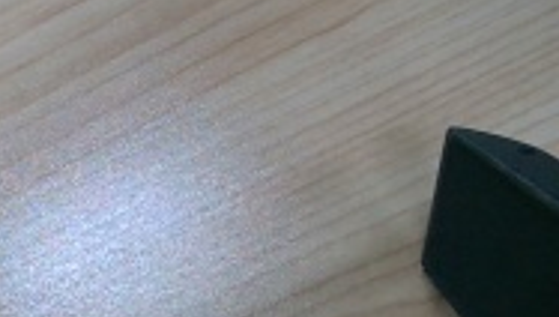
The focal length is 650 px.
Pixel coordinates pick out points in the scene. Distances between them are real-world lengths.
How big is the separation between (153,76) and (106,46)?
0.011 m

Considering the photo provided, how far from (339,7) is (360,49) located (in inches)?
0.40

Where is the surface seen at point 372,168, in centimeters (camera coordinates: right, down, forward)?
(1.5, 0.2, 11.7)

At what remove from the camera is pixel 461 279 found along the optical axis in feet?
0.312

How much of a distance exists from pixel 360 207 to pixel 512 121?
3.4 centimetres

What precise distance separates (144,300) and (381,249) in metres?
0.039

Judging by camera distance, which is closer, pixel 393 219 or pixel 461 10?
pixel 393 219

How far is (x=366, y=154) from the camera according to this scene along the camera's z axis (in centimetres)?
11.8

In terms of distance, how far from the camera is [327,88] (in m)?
0.122

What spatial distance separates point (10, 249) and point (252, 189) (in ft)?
0.134

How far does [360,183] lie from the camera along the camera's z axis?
11.5 cm

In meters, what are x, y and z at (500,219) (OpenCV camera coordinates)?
(0.027, 0.008, 0.088)

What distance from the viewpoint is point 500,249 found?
0.289 feet

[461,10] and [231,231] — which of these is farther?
[461,10]

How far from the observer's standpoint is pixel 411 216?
0.374 feet

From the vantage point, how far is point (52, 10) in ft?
0.388

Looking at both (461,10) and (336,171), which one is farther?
(461,10)

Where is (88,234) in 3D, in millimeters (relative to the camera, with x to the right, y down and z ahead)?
(-31, 12, 100)

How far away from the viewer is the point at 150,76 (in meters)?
0.116

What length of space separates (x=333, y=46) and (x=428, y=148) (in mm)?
26

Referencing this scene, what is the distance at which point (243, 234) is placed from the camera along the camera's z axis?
10.6 centimetres
